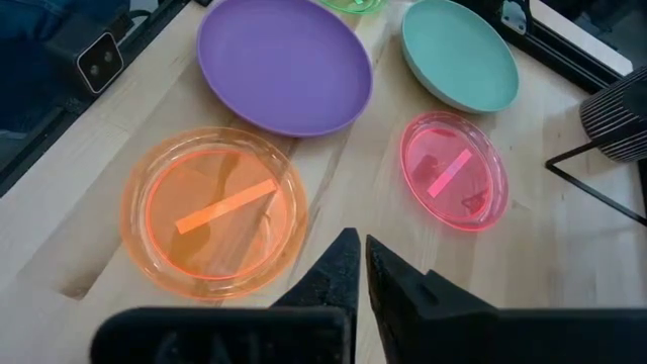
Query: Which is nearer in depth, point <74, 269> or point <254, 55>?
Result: Point <74, 269>
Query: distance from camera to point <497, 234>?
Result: 39.5 centimetres
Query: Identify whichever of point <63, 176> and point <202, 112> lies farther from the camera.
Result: Point <202, 112>
